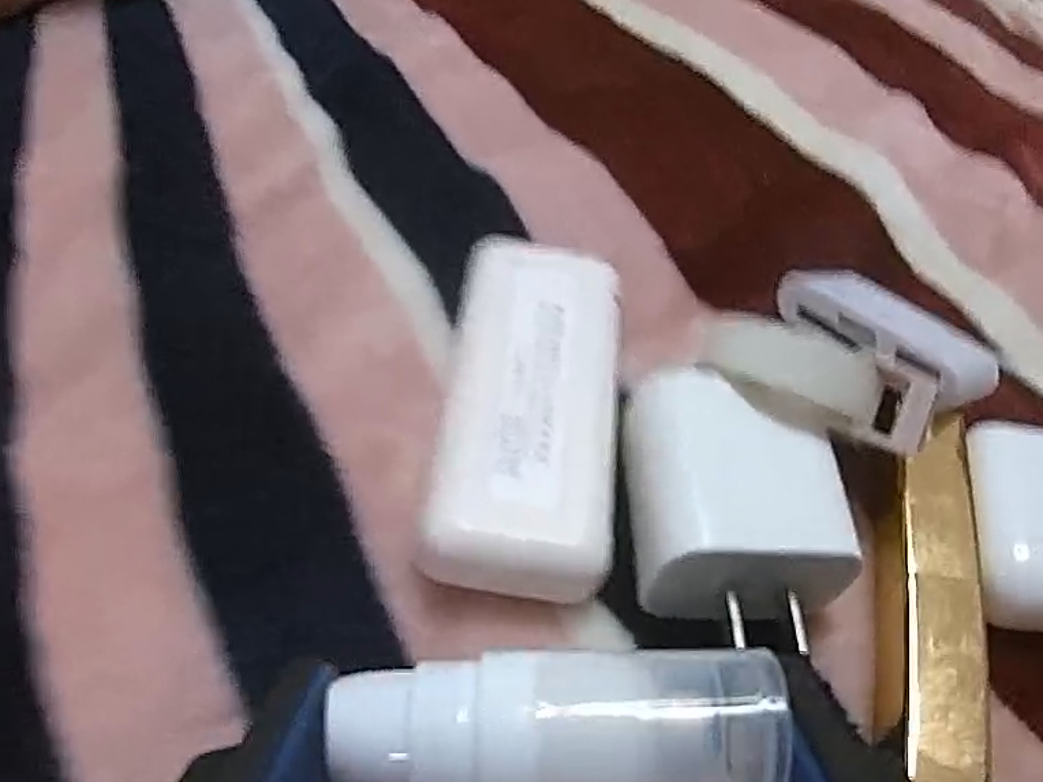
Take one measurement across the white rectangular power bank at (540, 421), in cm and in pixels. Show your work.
Actual span: about 3.4 cm
Edge pixels: (445, 406), (614, 434)
Span in the image = sqrt((614 - 445)^2 + (434 - 406)^2) = 171 px
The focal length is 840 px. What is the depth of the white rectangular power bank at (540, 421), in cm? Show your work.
Distance from the camera = focal length * actual span / span in the image = 840 * 3.4 / 171 = 16.7 cm
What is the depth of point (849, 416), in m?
0.16
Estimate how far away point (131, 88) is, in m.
0.27
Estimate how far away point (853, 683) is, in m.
0.15
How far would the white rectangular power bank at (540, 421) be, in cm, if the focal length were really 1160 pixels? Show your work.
Distance from the camera = focal length * actual span / span in the image = 1160 * 3.4 / 171 = 23.1 cm
